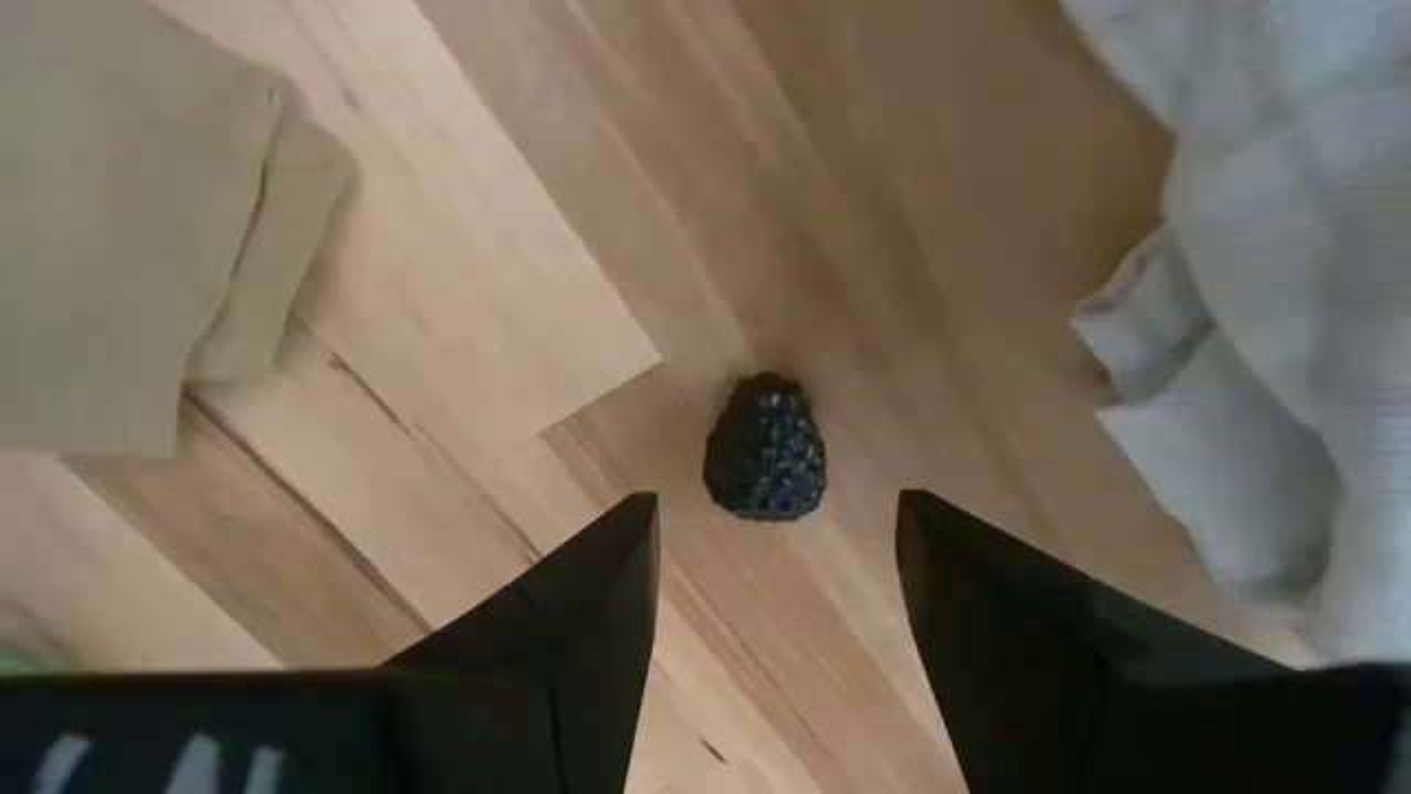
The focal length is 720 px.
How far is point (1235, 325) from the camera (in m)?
0.10
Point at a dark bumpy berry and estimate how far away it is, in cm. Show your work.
Location: (768, 448)
Edges: (765, 371), (765, 521)
Size in pixels = 521 - 371 = 150 px
Actual size: about 2.8 cm
Distance = focal length * actual size / size in pixels = 720 * 2.8 / 150 = 13.4 cm
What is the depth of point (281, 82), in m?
0.12
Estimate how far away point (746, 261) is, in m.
0.14
